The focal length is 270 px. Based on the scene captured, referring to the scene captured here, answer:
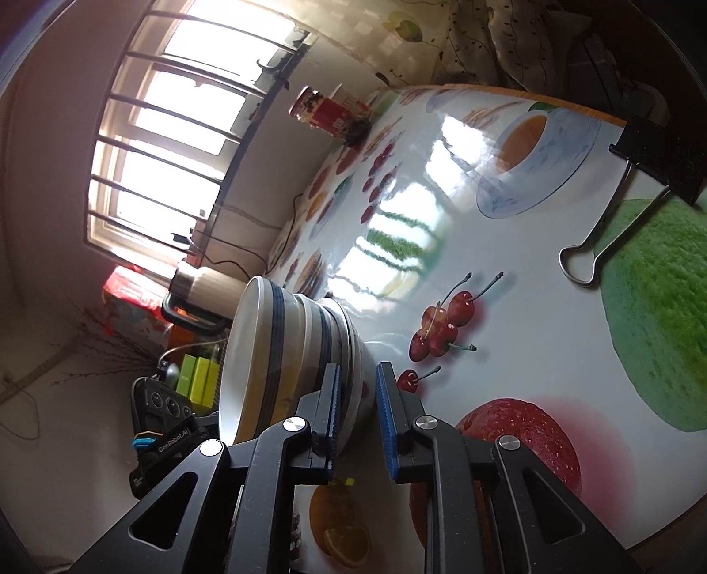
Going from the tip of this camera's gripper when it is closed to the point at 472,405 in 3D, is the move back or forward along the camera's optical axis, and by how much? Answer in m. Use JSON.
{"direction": "back", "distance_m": 0.025}

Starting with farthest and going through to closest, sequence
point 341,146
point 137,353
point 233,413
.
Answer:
1. point 137,353
2. point 341,146
3. point 233,413

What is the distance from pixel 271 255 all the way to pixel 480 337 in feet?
2.336

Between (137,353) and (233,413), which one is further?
(137,353)

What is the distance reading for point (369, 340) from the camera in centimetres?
19.3

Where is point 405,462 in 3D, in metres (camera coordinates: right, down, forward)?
(0.015, 0.046, 0.066)

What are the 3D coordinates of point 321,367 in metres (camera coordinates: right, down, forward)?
(-0.016, 0.032, 0.128)

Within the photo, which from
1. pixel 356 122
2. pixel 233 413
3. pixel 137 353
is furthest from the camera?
pixel 137 353

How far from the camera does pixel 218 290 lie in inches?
24.55

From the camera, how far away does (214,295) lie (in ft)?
2.019

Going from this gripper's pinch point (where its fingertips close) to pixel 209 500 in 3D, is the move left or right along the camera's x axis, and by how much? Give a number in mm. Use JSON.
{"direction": "left", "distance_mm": 36}

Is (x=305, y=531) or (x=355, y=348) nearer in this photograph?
(x=355, y=348)

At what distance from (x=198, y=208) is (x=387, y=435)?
2.845 ft

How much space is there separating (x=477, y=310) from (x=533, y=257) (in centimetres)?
3.7

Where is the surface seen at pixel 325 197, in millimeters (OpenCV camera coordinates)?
(-50, -183, 460)

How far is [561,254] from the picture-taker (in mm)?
88

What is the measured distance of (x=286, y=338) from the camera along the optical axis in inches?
4.78

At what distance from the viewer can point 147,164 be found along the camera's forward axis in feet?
1.895

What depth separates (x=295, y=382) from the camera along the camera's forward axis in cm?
12.0

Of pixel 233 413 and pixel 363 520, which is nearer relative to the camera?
pixel 363 520

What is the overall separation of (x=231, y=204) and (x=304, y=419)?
77.2 centimetres

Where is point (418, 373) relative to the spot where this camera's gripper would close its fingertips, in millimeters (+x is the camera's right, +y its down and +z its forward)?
(34, 3, 11)

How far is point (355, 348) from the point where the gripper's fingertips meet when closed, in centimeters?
1.6

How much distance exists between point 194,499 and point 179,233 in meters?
0.943

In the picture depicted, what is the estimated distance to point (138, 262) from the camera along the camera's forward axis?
776mm

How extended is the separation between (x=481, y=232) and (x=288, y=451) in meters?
0.137

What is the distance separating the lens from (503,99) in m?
0.138
